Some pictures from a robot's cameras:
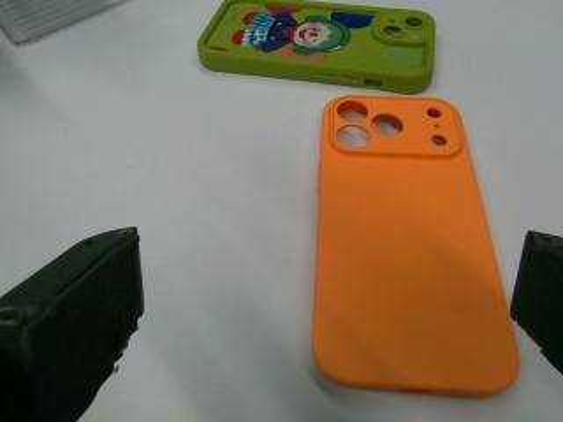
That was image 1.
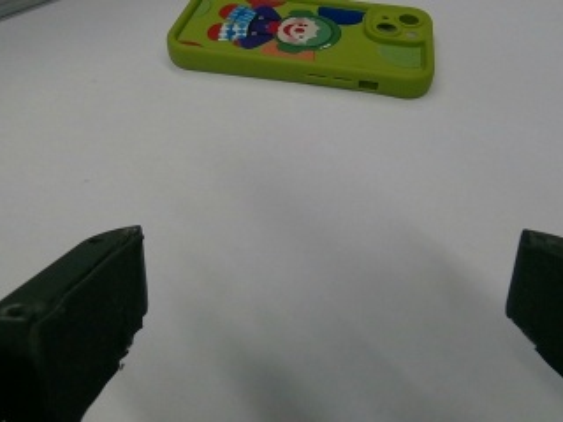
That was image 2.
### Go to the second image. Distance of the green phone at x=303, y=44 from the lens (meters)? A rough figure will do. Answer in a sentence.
The z-distance from the camera to the green phone at x=303, y=44 is 0.22 metres.

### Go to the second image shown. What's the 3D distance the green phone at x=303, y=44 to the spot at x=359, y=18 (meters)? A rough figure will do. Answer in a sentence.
The actual distance between the green phone at x=303, y=44 and the spot at x=359, y=18 is close to 0.05 metres.

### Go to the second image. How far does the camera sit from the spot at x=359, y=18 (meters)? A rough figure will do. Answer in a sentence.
The estimated depth of the spot at x=359, y=18 from the camera is 0.23 metres.

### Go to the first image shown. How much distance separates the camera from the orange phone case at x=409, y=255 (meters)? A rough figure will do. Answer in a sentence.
The orange phone case at x=409, y=255 appears at a camera distance of 0.16 metres.

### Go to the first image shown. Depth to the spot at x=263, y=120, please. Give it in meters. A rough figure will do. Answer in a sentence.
The distance between the lens and the spot at x=263, y=120 is 0.23 metres.

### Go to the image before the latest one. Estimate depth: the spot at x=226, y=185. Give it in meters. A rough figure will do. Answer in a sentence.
From the lens, the spot at x=226, y=185 is about 0.20 metres away.

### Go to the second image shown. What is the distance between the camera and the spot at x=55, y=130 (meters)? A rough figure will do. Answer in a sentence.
The camera sees the spot at x=55, y=130 at a depth of 0.20 metres.

